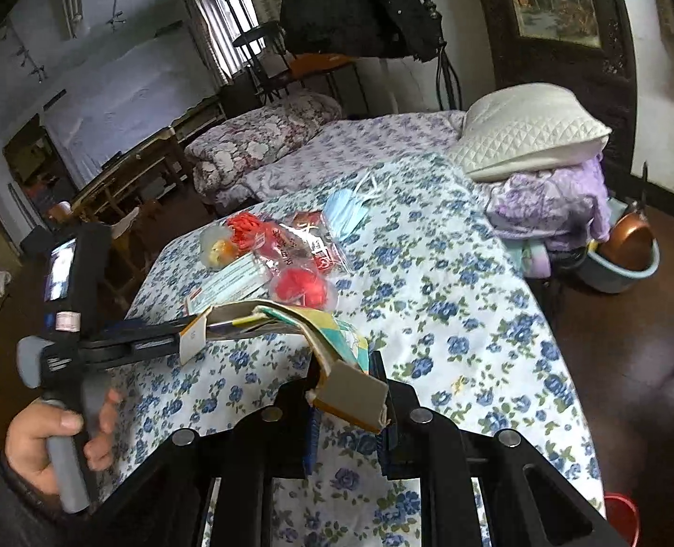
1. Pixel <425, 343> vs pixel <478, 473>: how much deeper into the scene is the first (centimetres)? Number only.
12.3
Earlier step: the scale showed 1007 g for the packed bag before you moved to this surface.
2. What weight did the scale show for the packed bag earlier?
The scale showed 1007 g for the packed bag.
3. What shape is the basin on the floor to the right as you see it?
The basin has a rounded shape with an open top.
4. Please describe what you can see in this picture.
Black gripper jaws hold a bent, colourful flat item above a blue-and-white floral cloth with a face mask and small packaged items on it, while a hand holds another device at the left and bedding, a pillow and a basin sit in the background.
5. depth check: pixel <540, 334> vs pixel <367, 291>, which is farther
pixel <367, 291>
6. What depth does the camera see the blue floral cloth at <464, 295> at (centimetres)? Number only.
19.8
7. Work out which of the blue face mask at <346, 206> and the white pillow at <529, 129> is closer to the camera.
blue face mask
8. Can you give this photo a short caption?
A black gripper works over a floral-covered surface in a cluttered room.
